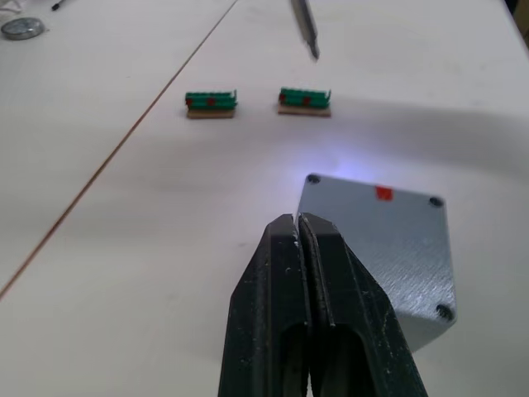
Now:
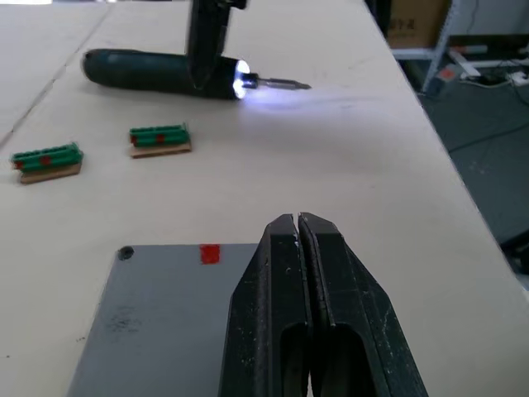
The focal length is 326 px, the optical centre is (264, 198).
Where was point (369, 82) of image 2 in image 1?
[502, 82]
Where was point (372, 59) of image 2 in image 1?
[507, 61]
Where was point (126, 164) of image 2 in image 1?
[273, 117]
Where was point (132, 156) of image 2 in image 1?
[278, 112]
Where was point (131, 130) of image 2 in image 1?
[282, 88]
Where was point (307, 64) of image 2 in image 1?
[439, 56]
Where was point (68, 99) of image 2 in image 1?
[219, 54]
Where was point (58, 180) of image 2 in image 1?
[216, 121]
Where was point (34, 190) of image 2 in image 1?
[197, 125]
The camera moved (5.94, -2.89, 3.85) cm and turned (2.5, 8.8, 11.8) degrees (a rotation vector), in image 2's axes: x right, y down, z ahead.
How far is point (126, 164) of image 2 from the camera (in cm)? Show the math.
Match in image 1: (273, 117)
Lens distortion: small
Without the rotation = (273, 117) rotated by (-2.5, -8.8, -11.8) degrees = (208, 136)
Shift in x = 208 - 126 = 82 px
Pixels from centre = 208 - 264 = -56 px
Depth = (focal length × move right - pixels from centre × move ahead) / shift = (326 × 5.94 - (-56) × 3.85) / 82 = (1936.44 - (-215.6)) / 82 = 2152.04 / 82 = 26.2 cm
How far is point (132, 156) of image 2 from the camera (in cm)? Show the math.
Match in image 1: (278, 112)
Lens distortion: small
Without the rotation = (278, 112) rotated by (-2.5, -8.8, -11.8) degrees = (212, 130)
Shift in x = 212 - 132 = 80 px
Pixels from centre = 212 - 264 = -52 px
Depth = (focal length × move right - pixels from centre × move ahead) / shift = (326 × 5.94 - (-52) × 3.85) / 80 = (1936.44 - (-200.2)) / 80 = 2136.64 / 80 = 26.7 cm
